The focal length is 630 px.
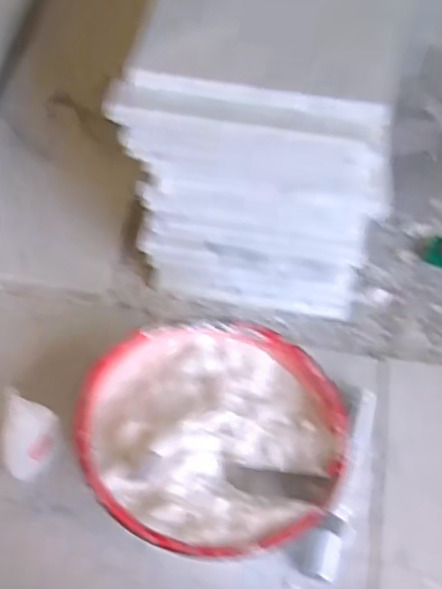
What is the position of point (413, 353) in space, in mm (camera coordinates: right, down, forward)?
(147, 50, 525)

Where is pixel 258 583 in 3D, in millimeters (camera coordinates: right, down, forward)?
(26, 180, 372)

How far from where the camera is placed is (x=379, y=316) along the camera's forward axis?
1.790 feet

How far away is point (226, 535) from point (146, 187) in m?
0.245

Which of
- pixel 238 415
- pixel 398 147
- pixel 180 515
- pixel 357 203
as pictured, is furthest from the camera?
pixel 398 147

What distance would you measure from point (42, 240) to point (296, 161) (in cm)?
23.1

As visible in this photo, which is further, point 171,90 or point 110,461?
point 171,90

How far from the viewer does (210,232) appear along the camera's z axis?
49.2cm

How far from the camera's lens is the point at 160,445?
0.384 metres

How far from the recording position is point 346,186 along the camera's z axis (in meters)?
0.443

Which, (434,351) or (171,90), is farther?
(434,351)

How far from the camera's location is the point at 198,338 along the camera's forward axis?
1.468 feet

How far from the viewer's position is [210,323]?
1.463ft

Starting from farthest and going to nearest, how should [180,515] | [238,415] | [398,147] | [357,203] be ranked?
[398,147] → [357,203] → [238,415] → [180,515]

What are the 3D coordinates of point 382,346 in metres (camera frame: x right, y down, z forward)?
(0.124, 0.045, 0.525)

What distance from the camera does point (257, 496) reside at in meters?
0.374

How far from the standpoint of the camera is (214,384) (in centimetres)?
42.7

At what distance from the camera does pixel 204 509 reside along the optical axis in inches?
14.23

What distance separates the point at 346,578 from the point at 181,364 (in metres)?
0.176

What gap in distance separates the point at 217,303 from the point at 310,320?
0.075m

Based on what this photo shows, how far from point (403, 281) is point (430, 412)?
13.4 cm

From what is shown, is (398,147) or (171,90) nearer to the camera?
(171,90)

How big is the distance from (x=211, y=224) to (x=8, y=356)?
7.04 inches
